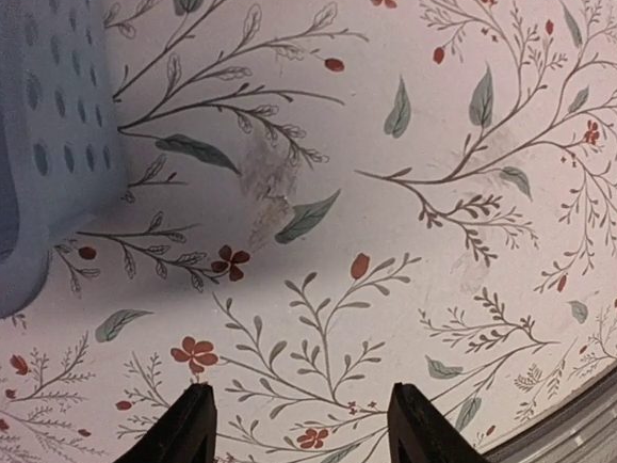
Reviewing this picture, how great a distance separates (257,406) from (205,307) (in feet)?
0.188

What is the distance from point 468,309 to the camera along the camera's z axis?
16.9 cm

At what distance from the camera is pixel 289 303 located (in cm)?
15.2

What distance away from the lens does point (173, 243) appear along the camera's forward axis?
0.139 m

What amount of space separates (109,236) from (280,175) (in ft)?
0.247

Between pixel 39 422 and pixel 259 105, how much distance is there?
0.203 metres

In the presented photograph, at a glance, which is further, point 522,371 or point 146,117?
point 522,371

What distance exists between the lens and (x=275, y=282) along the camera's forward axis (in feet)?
0.489

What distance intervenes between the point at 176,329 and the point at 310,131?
3.95 inches

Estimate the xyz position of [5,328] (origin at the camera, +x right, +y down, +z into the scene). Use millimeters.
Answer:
(-149, 49, 132)

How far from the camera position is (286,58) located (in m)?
0.132

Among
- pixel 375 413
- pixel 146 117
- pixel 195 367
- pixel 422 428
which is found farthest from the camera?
pixel 375 413

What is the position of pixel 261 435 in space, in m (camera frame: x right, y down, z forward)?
(-0.023, 0.104, 0.164)

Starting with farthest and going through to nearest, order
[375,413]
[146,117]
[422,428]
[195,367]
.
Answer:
[375,413] → [195,367] → [146,117] → [422,428]

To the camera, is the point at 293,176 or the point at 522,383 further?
the point at 522,383

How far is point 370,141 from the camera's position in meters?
0.144

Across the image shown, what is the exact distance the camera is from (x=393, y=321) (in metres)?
0.162

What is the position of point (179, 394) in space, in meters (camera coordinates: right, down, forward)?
(-0.060, 0.077, 0.152)

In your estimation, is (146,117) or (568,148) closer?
(146,117)

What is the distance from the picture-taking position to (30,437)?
5.68 inches

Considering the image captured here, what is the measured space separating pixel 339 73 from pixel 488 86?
7.4 cm

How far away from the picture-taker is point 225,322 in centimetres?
14.9

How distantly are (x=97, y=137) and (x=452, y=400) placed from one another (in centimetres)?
21.0
